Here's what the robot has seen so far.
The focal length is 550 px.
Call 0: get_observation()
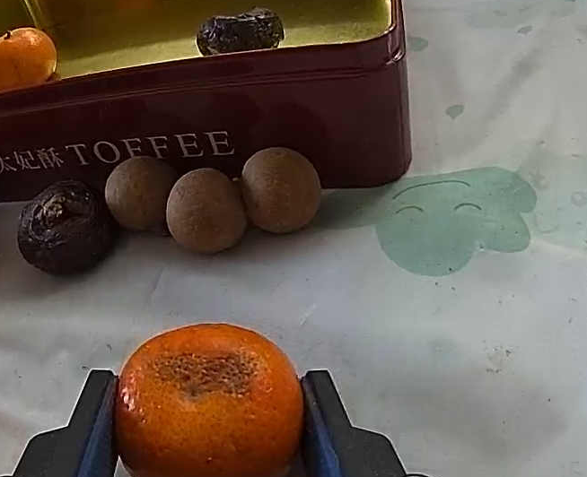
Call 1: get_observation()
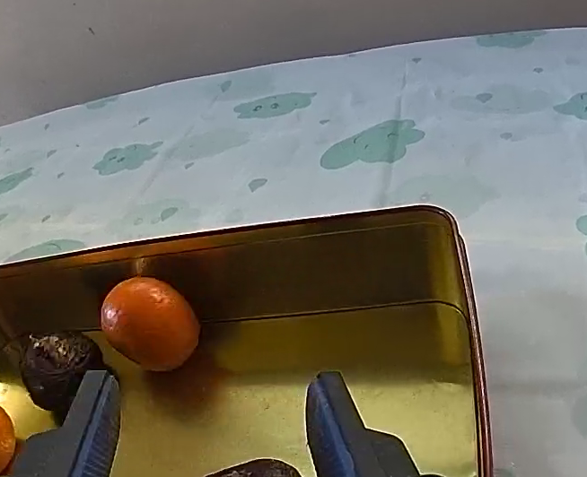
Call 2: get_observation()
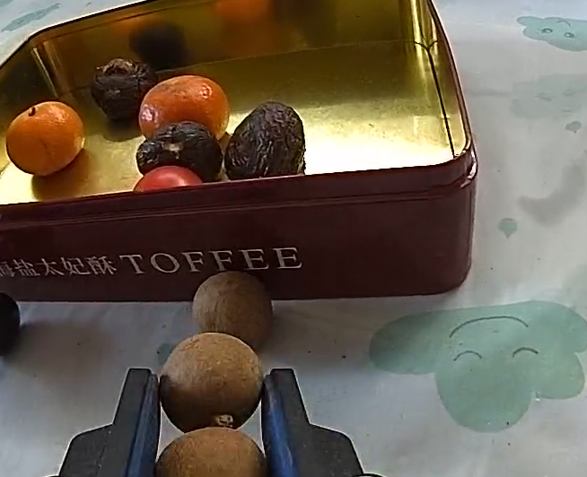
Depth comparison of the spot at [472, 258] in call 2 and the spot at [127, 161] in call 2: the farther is the spot at [127, 161] in call 2.
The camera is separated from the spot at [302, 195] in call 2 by 15.4 cm.
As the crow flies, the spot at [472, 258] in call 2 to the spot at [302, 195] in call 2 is 7.0 cm.
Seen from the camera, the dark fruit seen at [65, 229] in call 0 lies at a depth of 16.4 cm.
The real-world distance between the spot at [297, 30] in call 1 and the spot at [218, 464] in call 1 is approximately 52.1 cm.
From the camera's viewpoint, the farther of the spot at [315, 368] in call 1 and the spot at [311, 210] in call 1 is the spot at [311, 210] in call 1.
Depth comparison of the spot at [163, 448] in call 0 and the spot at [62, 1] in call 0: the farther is the spot at [62, 1] in call 0.
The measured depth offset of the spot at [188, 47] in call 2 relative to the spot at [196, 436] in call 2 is 20.9 cm.
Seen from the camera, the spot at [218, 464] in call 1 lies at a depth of 18.5 cm.
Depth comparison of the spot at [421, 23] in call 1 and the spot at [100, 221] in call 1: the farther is the spot at [421, 23] in call 1.
